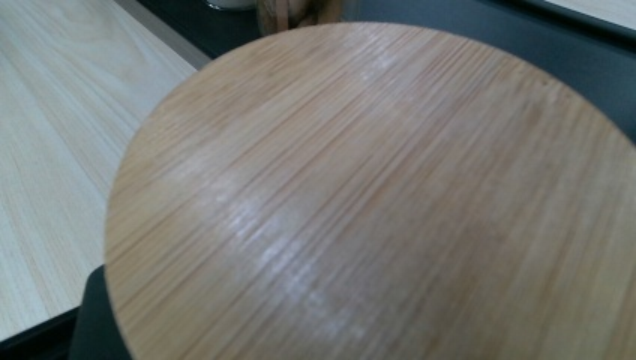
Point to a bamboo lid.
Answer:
(375, 195)

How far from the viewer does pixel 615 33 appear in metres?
0.21

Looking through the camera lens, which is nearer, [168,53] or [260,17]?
[260,17]

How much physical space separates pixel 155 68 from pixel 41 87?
0.07m

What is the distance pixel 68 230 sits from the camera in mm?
155

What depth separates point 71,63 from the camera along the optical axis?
22.4 cm

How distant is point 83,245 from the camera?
0.15 metres

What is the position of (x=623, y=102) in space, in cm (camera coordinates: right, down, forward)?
(17.4, -4.4, 18.5)

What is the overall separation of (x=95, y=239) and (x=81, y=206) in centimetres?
2.2

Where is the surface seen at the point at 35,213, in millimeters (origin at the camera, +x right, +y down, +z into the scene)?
(-140, 17, 160)

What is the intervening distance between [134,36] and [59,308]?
0.19 m

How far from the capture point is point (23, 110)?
20.1 cm

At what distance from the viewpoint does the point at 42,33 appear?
24.4 cm

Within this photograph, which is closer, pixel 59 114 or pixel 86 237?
pixel 86 237

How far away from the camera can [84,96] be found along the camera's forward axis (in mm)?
205

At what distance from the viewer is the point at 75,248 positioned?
15.0 centimetres

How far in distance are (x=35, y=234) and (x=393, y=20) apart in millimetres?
245

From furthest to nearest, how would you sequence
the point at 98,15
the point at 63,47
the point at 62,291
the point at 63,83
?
the point at 98,15 → the point at 63,47 → the point at 63,83 → the point at 62,291
